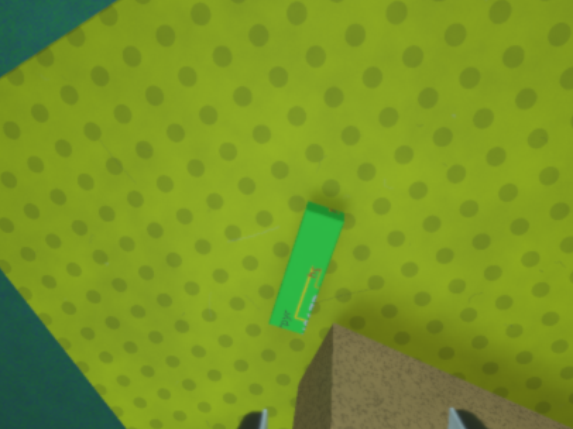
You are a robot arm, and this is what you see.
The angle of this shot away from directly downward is 18 degrees.
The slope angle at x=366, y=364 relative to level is 90 degrees.
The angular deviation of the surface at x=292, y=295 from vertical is 90 degrees.
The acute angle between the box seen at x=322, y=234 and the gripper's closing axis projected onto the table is 72 degrees.
